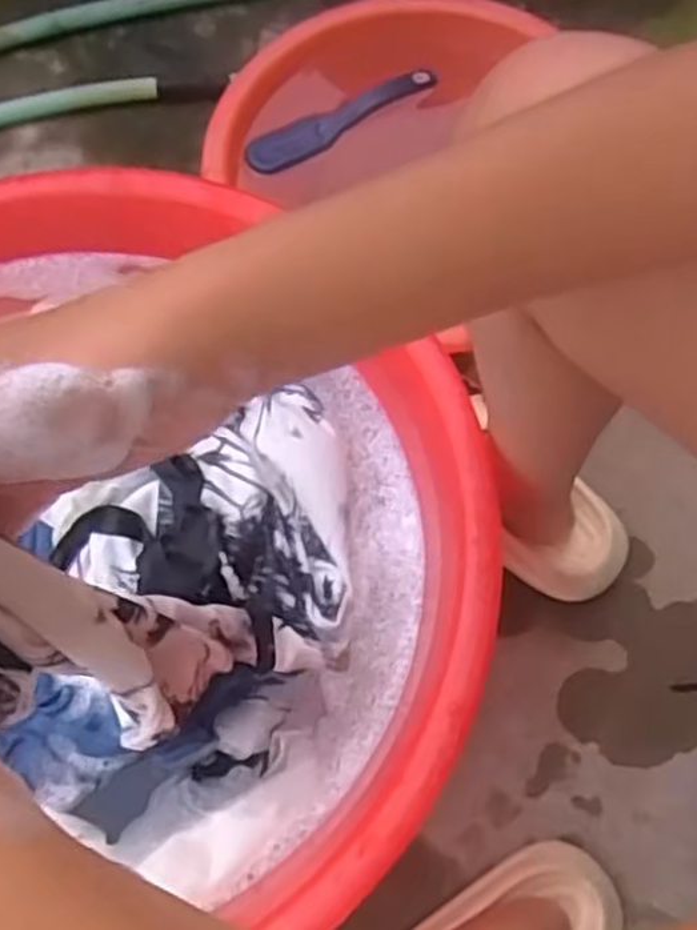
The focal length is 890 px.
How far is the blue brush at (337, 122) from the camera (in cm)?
81.4
